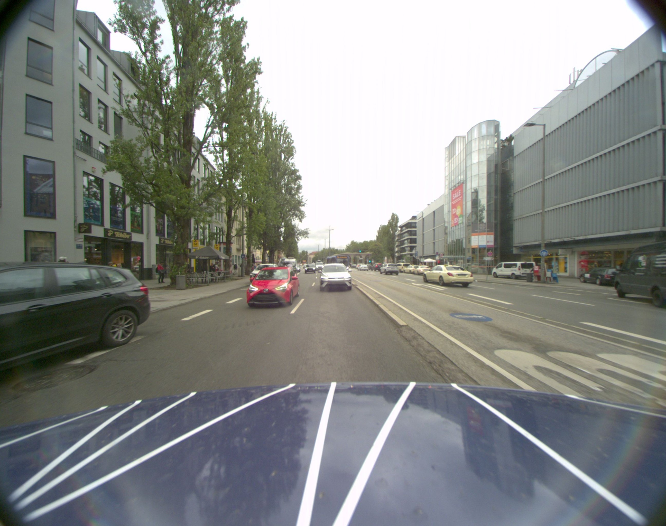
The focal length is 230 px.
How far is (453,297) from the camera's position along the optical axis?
12135mm

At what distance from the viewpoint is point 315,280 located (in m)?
23.1

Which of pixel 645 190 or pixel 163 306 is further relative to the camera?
pixel 645 190

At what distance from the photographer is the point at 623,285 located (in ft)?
37.4

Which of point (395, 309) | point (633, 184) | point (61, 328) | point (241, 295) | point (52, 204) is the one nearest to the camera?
point (61, 328)

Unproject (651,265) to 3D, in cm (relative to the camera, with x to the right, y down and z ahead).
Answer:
(1337, 0, 985)

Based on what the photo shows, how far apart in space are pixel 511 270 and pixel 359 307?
85.5 ft

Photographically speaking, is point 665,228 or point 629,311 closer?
point 629,311

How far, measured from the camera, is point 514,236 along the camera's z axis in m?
34.9

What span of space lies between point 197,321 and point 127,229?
1861 centimetres

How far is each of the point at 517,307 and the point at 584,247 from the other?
25.1m

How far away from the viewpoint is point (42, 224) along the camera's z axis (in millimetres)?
13868

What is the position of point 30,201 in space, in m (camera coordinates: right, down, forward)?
(-17.69, -3.72, 13.61)

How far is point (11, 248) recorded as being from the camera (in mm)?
13068

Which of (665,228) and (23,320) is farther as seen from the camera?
(665,228)

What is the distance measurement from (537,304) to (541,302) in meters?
1.35

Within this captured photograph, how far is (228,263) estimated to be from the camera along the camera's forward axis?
23042mm

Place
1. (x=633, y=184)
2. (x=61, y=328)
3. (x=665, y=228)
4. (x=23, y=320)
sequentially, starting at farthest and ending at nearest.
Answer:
(x=633, y=184) > (x=665, y=228) > (x=61, y=328) > (x=23, y=320)

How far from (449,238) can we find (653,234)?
2738 cm

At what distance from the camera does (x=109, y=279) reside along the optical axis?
4.71m

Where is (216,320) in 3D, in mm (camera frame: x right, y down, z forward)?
(-3615, 1703, 7201)

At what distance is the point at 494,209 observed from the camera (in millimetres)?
35141

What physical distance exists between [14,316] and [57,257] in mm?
16881
